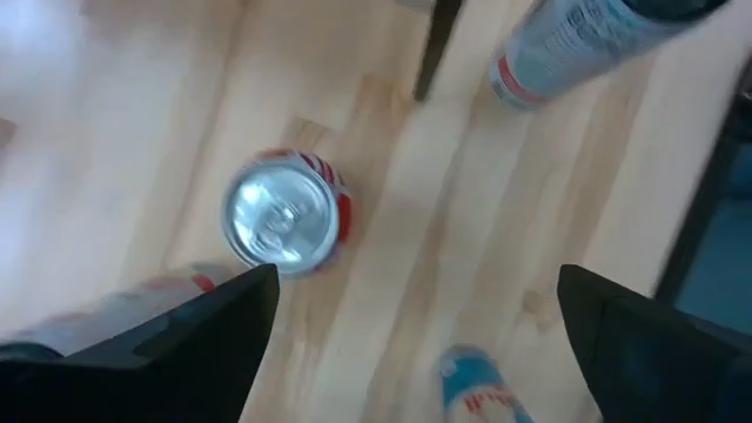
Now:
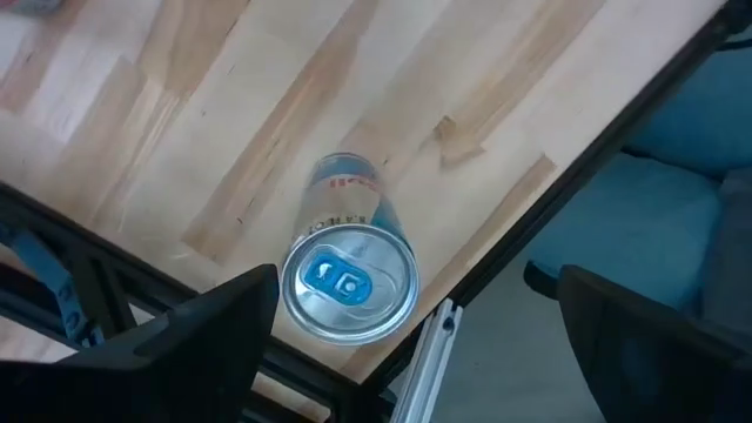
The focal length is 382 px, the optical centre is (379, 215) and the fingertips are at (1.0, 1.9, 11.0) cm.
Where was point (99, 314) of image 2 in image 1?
out of view
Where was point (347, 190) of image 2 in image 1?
[484, 411]
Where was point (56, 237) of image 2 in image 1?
out of view
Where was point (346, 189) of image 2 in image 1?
[482, 410]
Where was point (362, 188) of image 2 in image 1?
[495, 405]
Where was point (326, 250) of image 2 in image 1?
out of view
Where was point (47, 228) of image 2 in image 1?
out of view
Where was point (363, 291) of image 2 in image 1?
out of view
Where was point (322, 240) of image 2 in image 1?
out of view
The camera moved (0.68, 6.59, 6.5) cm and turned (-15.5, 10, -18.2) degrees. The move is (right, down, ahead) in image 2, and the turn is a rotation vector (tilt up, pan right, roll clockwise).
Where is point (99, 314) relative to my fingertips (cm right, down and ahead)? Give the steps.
Same point in image 1: out of view, so can't triangulate
Depth by eye ~ 21.0 cm
Right of the camera ~ -15.6 cm
Down from the camera ~ 5.5 cm
Offset = (right, down, depth) - fingertips = (-15.6, 5.5, 21.0) - (1.0, 1.9, 11.0) = (-16.6, 3.6, 10.0) cm
Is that point where the fingertips would close? no
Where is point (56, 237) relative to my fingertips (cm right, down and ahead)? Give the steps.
Same point in image 1: out of view, so can't triangulate
Depth by eye ~ 23.1 cm
Right of the camera ~ -19.8 cm
Down from the camera ~ 1.4 cm
Offset = (right, down, depth) - fingertips = (-19.8, 1.4, 23.1) - (1.0, 1.9, 11.0) = (-20.8, -0.5, 12.1) cm
Is that point where the fingertips would close? no
